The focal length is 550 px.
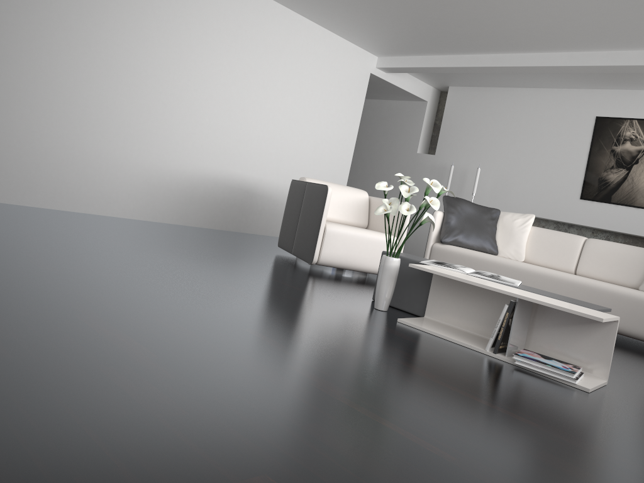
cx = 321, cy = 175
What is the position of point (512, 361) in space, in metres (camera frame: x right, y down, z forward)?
(0.87, 0.85, 2.54)

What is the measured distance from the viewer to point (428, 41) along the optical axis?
20.2 ft

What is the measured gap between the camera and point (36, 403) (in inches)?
47.5

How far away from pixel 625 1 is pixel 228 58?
353 cm

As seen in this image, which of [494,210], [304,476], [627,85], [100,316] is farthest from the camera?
[627,85]

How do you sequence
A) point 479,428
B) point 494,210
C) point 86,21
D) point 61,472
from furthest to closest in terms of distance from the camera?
1. point 494,210
2. point 86,21
3. point 479,428
4. point 61,472

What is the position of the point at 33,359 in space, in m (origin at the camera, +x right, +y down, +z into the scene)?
(-0.75, 0.48, 1.44)

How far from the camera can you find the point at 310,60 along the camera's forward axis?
641 centimetres

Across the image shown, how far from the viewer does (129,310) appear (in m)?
2.08

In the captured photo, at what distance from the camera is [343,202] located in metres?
4.85

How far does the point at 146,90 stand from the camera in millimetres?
5005

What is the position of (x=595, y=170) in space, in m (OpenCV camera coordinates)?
(3.19, -0.06, 6.46)

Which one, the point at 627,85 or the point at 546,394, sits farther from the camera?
the point at 627,85

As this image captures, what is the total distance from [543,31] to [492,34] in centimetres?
51

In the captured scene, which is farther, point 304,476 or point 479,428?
point 479,428

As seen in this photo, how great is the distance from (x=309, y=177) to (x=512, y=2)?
3.03 metres

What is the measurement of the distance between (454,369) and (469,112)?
592cm

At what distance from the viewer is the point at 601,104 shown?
654 cm

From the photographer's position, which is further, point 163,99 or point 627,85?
point 627,85

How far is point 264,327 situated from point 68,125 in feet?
10.3

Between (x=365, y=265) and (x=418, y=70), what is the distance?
136 inches

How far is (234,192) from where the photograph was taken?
5863 millimetres

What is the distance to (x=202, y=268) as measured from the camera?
3.29m
